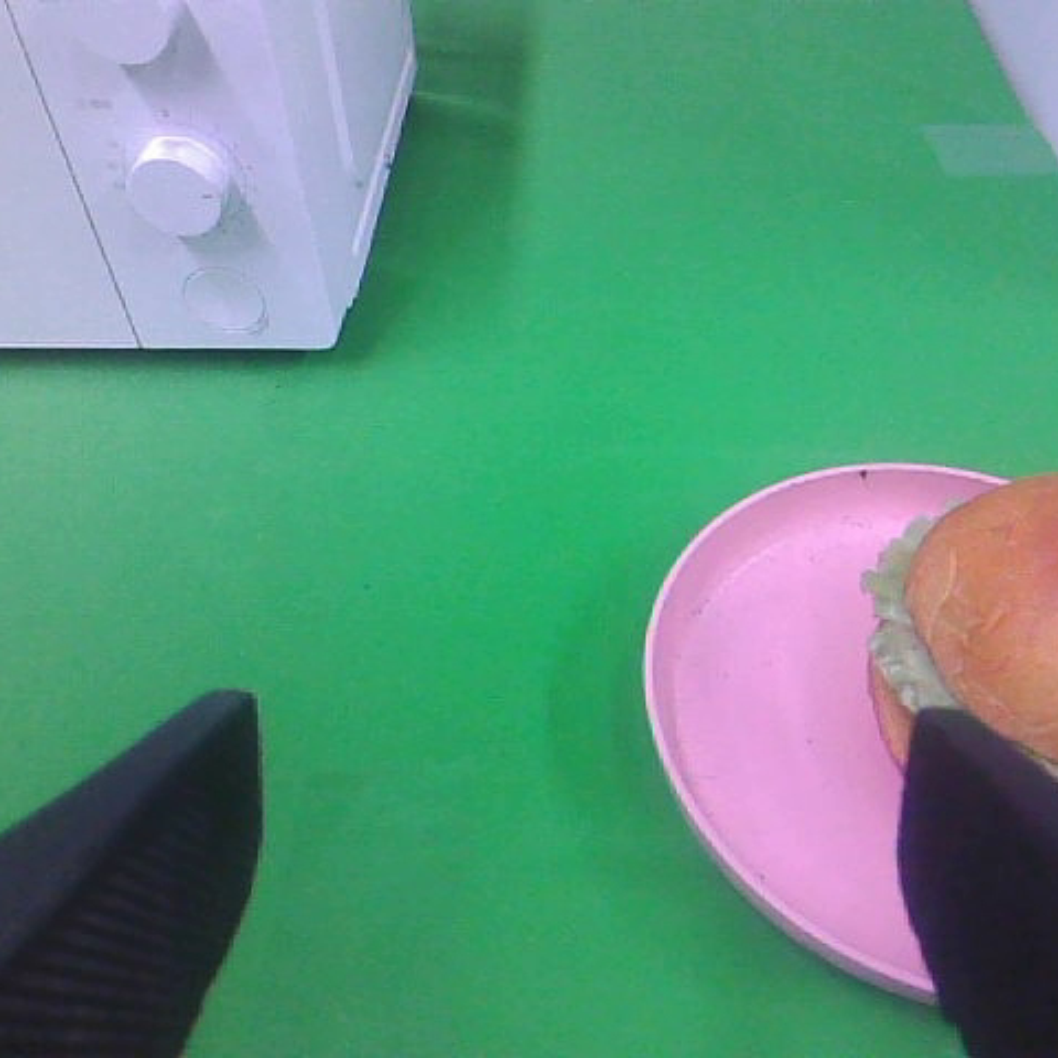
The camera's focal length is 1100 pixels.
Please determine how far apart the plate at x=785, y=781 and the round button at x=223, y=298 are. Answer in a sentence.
The distance from the plate at x=785, y=781 to the round button at x=223, y=298 is 31.7 cm.
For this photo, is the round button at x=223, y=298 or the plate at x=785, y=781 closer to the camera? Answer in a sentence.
Checking the round button at x=223, y=298 against the plate at x=785, y=781, the one with less depth is the plate.
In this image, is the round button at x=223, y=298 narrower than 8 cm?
Yes
